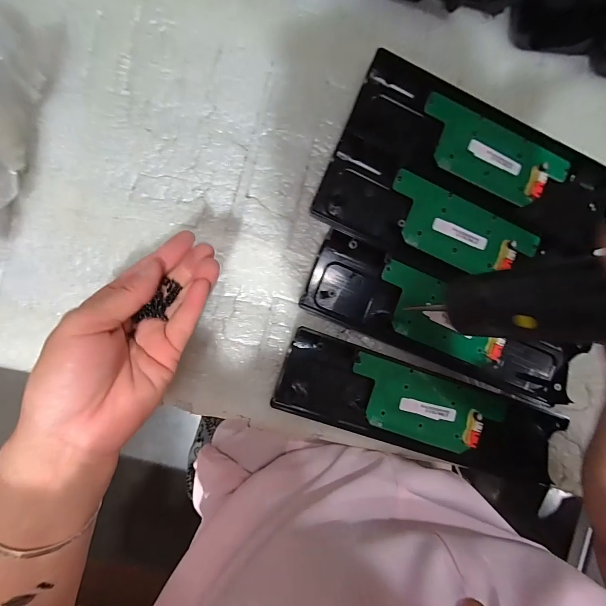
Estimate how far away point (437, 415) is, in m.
0.270
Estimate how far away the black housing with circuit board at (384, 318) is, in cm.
27.6
